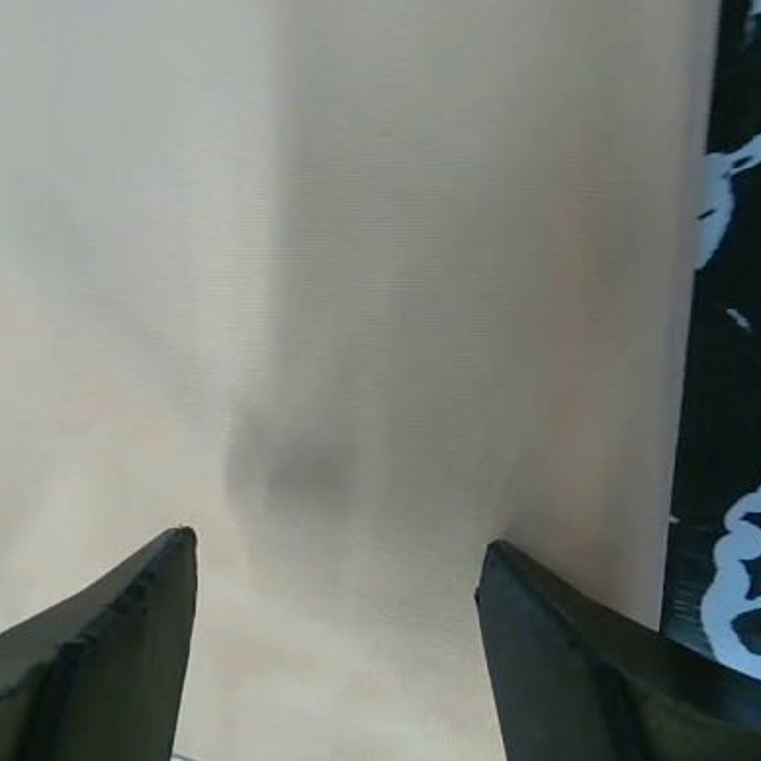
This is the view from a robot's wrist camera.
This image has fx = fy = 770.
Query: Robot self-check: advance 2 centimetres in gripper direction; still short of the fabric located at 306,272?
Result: Yes
